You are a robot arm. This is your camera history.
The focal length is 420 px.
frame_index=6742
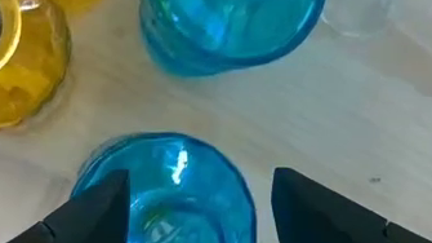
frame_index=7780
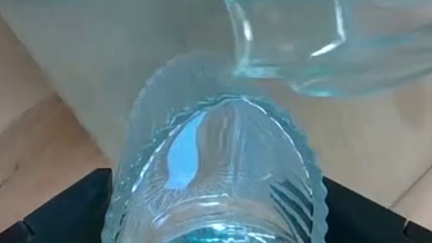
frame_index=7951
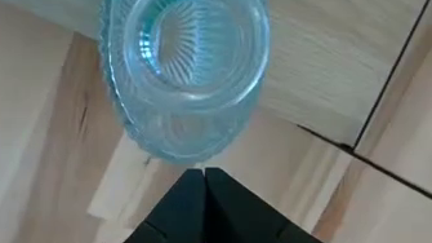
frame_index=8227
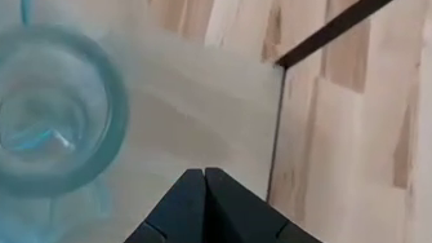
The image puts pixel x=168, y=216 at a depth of 76 millimeters.
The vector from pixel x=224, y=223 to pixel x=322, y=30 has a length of 167 millimeters.
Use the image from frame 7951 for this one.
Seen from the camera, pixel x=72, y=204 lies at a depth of 223 millimeters.
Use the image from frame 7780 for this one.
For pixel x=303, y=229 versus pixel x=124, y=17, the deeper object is pixel x=124, y=17.
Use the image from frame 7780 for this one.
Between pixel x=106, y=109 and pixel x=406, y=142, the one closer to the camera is pixel x=106, y=109.
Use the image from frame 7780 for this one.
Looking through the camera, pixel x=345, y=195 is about 90 millimeters away.
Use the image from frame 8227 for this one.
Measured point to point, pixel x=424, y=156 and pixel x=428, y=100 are 49 millimeters apart.
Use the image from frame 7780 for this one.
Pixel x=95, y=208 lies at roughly 82 millimeters from the camera.
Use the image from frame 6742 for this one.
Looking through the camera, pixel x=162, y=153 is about 121 millimeters away.
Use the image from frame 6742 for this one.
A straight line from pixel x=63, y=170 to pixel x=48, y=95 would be 77 millimeters long.
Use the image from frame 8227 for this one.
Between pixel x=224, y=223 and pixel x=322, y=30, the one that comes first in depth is pixel x=224, y=223.
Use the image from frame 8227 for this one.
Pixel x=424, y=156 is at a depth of 341 millimeters.
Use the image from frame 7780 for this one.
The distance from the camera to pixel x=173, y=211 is 87 millimeters.
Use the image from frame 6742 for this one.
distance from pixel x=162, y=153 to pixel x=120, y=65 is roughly 105 millimeters
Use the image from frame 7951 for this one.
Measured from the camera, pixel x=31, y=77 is 202 millimeters away.
